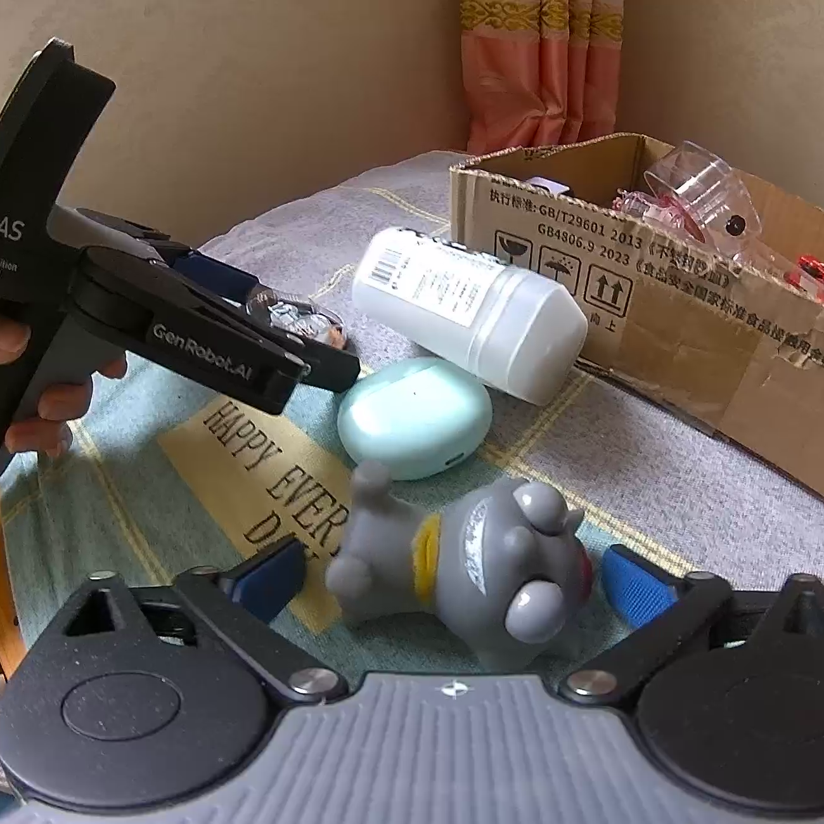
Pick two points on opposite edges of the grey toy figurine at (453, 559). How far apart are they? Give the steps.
True size ~ 6.4 cm
Edges: (345, 529), (588, 596)
Size in pixels = sqrt((588 - 345)**2 + (596 - 529)**2) = 252 px
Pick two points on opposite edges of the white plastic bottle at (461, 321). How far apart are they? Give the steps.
True size ~ 4.2 cm
Edges: (444, 357), (494, 257)
Size in pixels = sqrt((494 - 444)**2 + (357 - 257)**2) = 112 px
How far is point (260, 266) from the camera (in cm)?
27.7
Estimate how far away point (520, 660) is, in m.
0.108
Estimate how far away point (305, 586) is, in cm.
14.7
